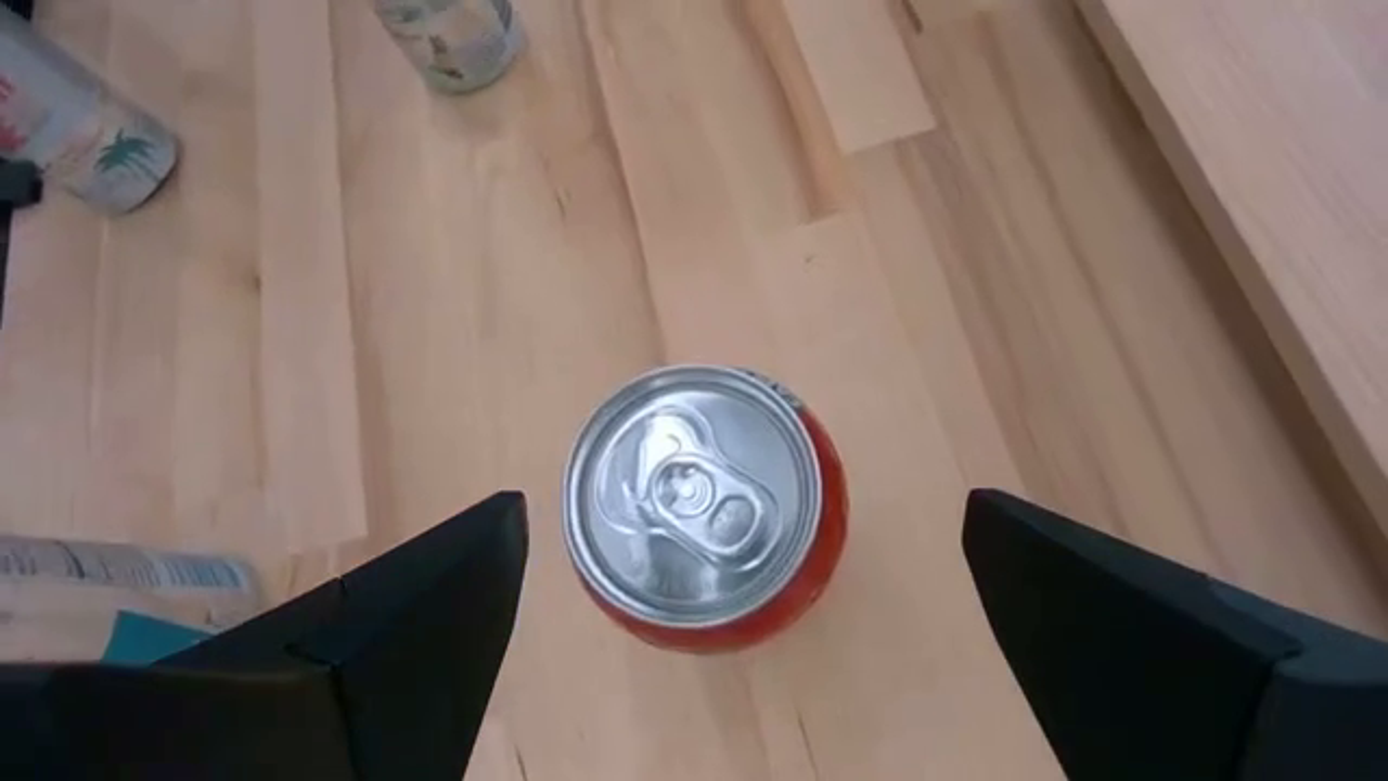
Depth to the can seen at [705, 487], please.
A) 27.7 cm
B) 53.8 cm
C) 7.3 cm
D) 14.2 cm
D
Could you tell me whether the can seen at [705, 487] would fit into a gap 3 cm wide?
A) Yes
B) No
B
